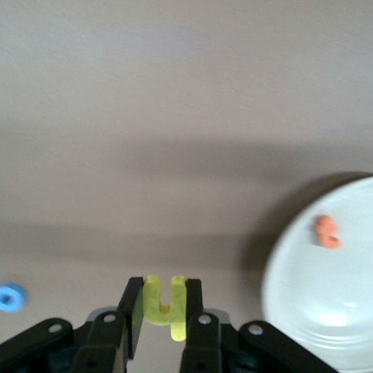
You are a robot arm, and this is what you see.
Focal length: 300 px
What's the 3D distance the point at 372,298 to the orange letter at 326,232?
0.10 meters
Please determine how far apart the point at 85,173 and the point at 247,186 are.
0.13 meters
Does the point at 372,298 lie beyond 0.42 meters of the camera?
Nope
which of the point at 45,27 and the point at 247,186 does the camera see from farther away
The point at 247,186
